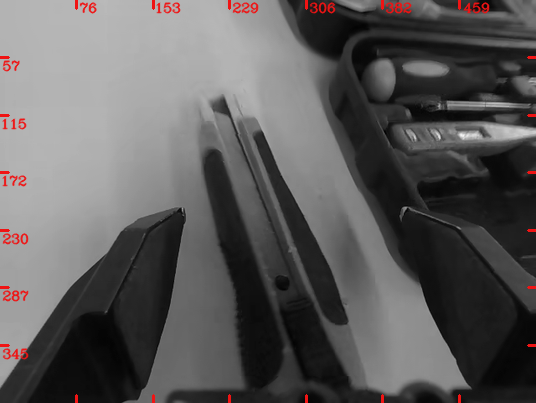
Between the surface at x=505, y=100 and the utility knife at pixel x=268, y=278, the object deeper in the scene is the surface at x=505, y=100.
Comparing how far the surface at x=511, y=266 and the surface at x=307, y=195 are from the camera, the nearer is the surface at x=511, y=266.
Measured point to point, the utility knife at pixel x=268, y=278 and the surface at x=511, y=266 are 7.1 centimetres apart.
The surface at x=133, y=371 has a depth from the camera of 6.6 centimetres.
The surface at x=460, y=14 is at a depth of 21.4 centimetres.
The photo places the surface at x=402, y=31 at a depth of 18.8 centimetres.
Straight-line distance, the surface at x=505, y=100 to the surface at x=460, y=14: 6.9 centimetres.
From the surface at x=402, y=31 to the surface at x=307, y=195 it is 12.0 centimetres.
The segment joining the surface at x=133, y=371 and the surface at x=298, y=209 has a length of 8.3 centimetres.
